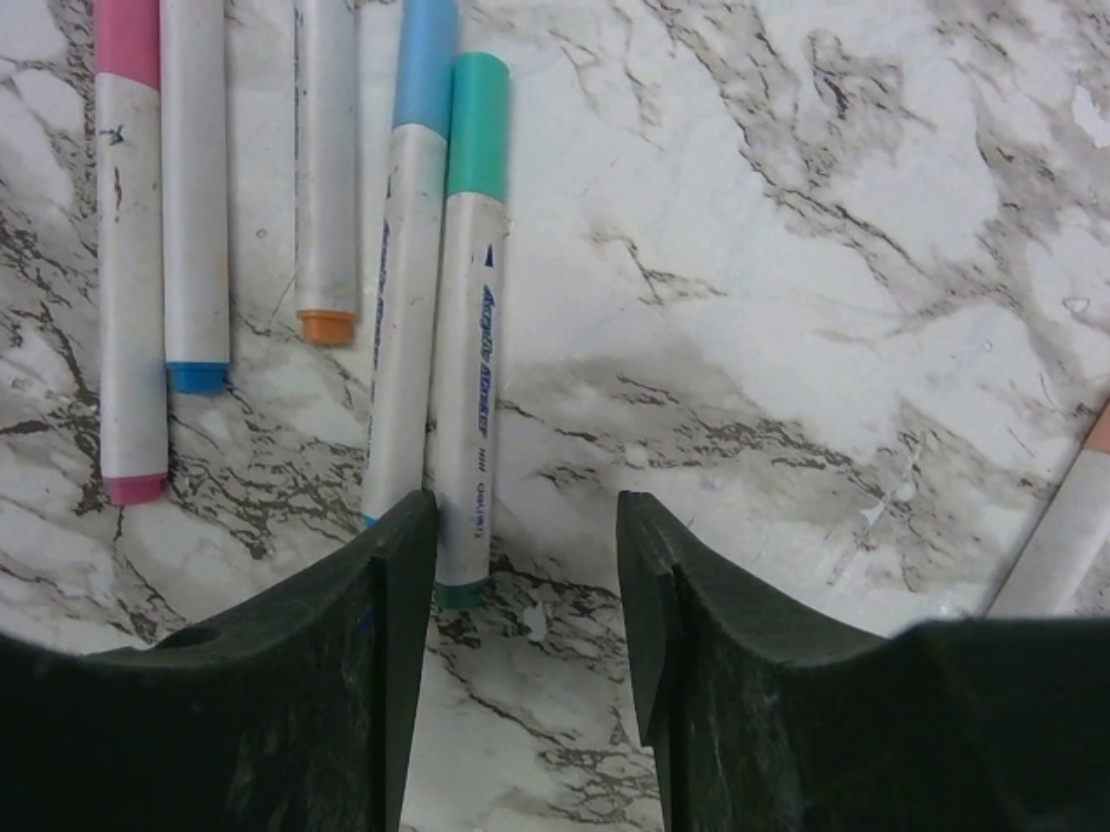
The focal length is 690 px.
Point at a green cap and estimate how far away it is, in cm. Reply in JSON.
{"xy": [479, 104], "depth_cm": 14.8}
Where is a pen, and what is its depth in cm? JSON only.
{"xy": [129, 278], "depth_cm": 14.7}
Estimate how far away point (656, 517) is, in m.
0.124
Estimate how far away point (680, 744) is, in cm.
7.7
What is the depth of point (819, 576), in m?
0.166
